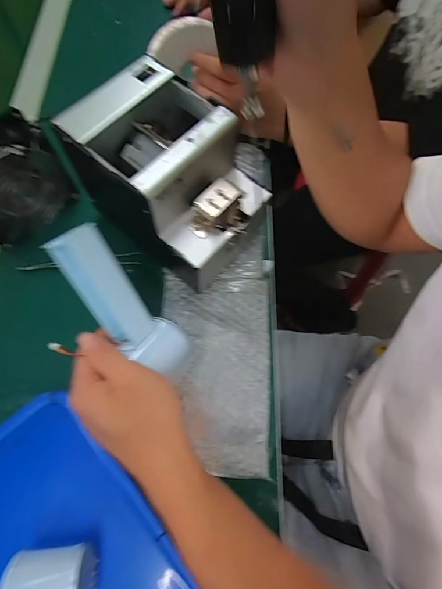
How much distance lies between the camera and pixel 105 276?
0.824 ft

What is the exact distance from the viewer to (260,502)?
0.324 metres

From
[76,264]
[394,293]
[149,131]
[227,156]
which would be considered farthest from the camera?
[394,293]

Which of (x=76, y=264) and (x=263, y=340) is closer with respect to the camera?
(x=76, y=264)

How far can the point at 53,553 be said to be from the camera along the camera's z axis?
0.915 feet

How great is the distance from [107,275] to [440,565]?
0.312 m

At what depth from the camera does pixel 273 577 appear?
0.220 meters

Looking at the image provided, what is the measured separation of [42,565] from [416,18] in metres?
0.880

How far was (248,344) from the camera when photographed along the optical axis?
1.215 ft

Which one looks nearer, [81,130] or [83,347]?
[83,347]

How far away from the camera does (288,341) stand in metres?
0.555

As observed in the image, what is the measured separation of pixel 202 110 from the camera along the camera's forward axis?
0.329 metres

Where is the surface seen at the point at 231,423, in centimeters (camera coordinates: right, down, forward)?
(1.1, 13.5, 34.2)

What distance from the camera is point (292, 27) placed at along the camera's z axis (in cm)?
17.9

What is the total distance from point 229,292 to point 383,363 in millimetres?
190

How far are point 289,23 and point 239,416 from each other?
32.2cm

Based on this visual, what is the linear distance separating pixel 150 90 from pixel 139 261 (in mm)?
186

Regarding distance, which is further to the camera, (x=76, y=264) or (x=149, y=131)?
(x=149, y=131)

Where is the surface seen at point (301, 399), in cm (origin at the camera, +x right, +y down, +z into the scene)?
(12.3, 16.0, 49.9)

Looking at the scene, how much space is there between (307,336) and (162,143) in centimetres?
39.1

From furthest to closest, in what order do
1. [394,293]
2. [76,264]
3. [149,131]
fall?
1. [394,293]
2. [149,131]
3. [76,264]

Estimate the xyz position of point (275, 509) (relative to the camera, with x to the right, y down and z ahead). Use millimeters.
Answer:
(53, 211, 322)

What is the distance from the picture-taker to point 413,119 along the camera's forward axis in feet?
1.753
